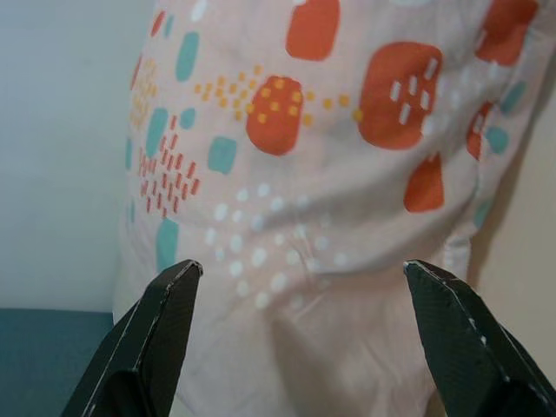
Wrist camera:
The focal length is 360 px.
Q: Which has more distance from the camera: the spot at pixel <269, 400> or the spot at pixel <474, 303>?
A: spot at pixel <269, 400>
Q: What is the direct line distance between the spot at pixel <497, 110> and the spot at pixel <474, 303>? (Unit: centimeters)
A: 11.0
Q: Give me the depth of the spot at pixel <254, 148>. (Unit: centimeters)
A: 16.8
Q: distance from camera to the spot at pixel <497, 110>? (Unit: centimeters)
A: 15.6
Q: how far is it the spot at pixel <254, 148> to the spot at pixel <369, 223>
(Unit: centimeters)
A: 6.4
